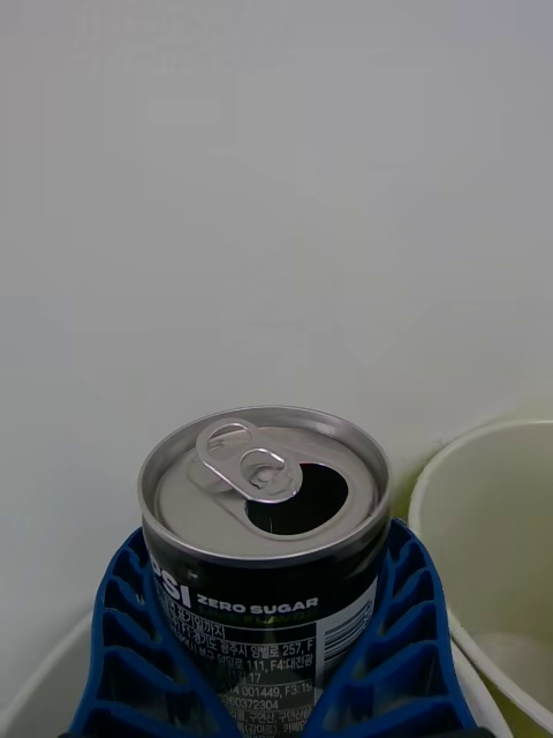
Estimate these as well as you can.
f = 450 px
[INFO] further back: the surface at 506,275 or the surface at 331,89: The surface at 506,275
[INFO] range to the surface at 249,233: 20.2 cm
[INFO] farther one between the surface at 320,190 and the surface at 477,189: The surface at 477,189
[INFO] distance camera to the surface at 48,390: 19.1 cm
